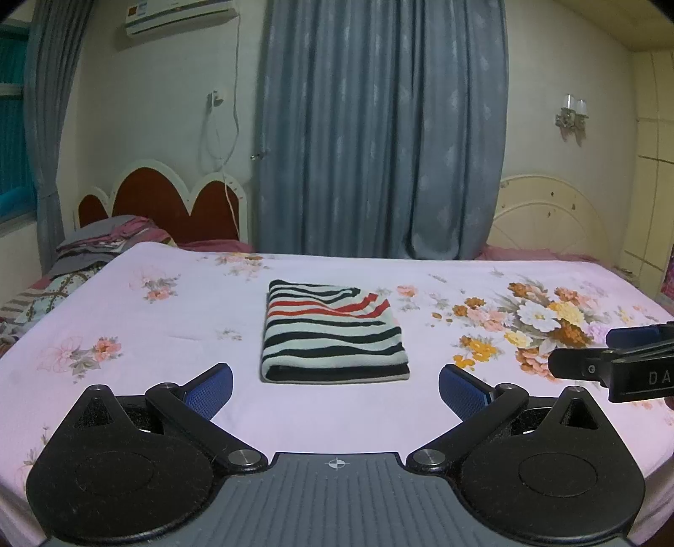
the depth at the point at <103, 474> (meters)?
0.04
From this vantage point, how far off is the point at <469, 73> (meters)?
1.54
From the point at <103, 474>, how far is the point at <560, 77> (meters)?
2.87
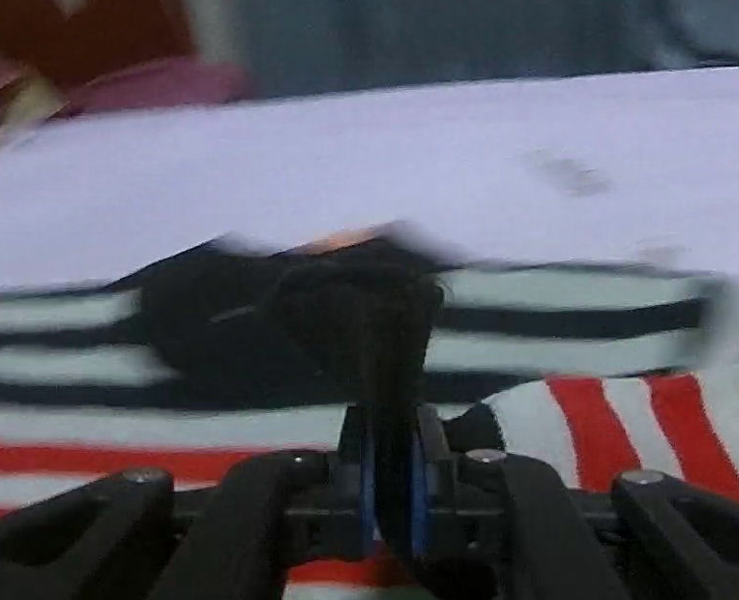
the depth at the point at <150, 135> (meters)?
0.55
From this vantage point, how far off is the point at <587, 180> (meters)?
0.38
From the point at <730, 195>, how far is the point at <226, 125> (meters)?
0.36
